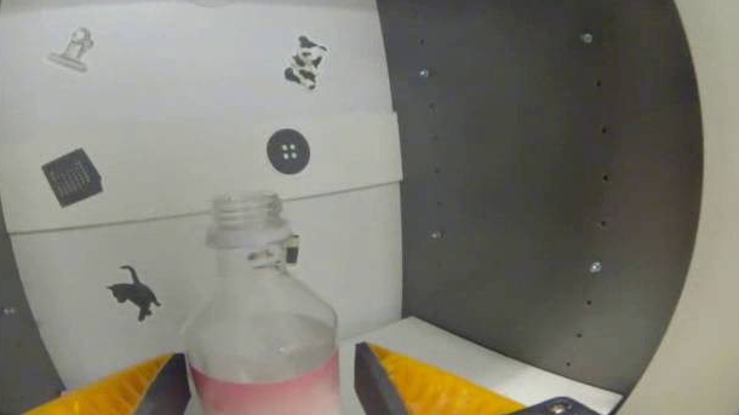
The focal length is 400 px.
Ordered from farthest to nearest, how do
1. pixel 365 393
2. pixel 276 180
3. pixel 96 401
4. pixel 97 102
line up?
pixel 276 180 → pixel 97 102 → pixel 365 393 → pixel 96 401

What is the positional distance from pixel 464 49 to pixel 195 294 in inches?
12.99

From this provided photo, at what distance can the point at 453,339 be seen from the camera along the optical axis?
377mm

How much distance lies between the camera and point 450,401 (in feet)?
0.370

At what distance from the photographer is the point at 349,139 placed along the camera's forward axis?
0.360 m

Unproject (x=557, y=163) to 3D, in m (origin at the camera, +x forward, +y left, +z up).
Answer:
(0.256, -0.138, 0.030)

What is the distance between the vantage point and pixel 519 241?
297 millimetres

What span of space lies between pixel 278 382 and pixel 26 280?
257mm

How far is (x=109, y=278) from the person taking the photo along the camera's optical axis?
0.262m

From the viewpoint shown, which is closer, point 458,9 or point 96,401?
point 96,401

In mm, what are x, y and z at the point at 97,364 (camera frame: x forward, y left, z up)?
(263, 230, -177)

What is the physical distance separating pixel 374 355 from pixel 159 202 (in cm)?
22.1

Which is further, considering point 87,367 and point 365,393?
point 87,367

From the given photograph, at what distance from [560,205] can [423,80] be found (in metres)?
0.180

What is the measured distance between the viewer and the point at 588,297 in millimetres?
247

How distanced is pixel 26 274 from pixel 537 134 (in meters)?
0.418

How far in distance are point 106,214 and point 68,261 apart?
5.9 centimetres

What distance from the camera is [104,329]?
26.4 cm

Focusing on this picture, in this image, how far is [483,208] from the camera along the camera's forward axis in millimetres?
322

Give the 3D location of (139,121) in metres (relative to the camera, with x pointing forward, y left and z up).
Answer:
(0.256, 0.177, 0.074)

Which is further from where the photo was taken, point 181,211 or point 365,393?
point 181,211

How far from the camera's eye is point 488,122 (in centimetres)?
29.8

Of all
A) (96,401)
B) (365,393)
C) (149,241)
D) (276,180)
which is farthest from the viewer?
(276,180)
